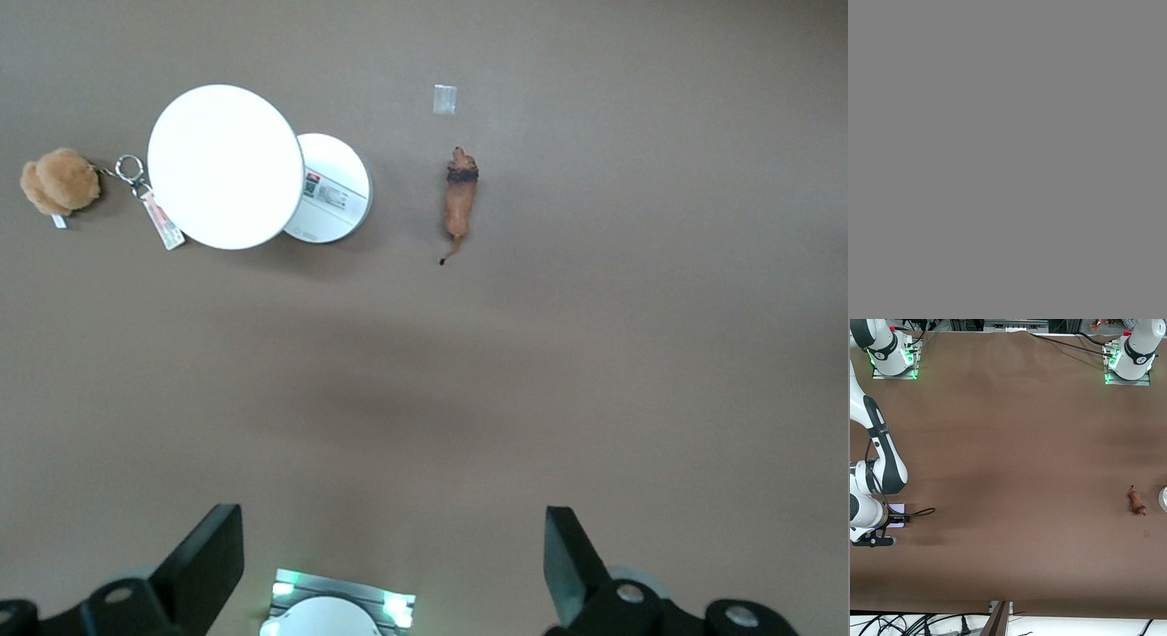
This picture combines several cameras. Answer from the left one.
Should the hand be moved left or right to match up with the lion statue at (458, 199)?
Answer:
right
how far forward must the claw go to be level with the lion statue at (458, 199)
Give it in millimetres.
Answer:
400
